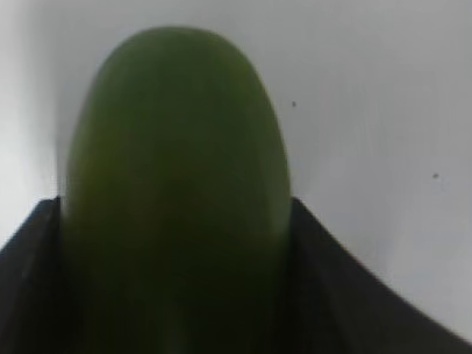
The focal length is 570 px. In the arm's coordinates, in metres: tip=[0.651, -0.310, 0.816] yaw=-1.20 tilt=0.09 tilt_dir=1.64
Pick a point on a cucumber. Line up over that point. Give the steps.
Cucumber: at (171, 207)
Spot straight below the gripper: (168, 237)
Gap right in the image ≈ 0.002 m
Gap up in the image ≈ 0.024 m
Image right, in the arm's axes = (cos(yaw), sin(yaw)) = (cos(-1.20), sin(-1.20)) = (0.362, -0.932)
Image up, in the arm's axes = (-sin(yaw), cos(yaw)) = (0.932, 0.362)
Move = gap right × image right + gap up × image up = 0.002 × (0.362, -0.932) + 0.024 × (0.932, 0.362) = (0.023, 0.007) m
Goal = tip + move = (0.651, -0.310) + (0.023, 0.007) = (0.674, -0.303) m
Distance to move = √(0.023² + 0.007²) = 0.024 m
Lined up before the move (within 0.02 m)? 0.024 ≥ 0.02, so no
